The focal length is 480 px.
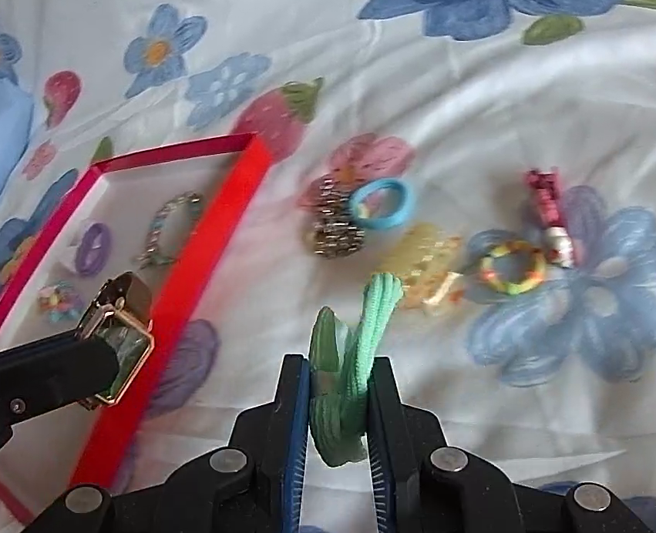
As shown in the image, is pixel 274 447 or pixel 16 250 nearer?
pixel 274 447

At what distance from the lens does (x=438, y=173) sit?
26.6cm

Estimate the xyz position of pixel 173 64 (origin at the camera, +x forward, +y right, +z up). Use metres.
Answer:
(0.541, -0.197, 0.255)

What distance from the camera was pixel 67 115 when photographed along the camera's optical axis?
2.118ft

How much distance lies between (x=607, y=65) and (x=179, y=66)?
48.1cm

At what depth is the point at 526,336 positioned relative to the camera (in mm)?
184

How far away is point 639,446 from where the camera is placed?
129 mm

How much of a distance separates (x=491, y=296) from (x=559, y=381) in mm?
52

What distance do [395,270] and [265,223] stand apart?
0.13 metres

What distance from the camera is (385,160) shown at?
0.964ft

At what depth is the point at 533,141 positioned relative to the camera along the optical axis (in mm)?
242

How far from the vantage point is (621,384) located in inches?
5.86

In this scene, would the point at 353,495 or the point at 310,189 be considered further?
the point at 310,189

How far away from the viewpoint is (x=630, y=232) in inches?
7.32

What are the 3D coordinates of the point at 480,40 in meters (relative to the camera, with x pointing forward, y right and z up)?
(0.329, 0.120, 0.177)

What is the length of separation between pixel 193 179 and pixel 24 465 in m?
0.25

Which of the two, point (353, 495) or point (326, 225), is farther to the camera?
point (326, 225)

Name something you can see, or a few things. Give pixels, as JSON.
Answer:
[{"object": "green hair tie", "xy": [361, 358]}]
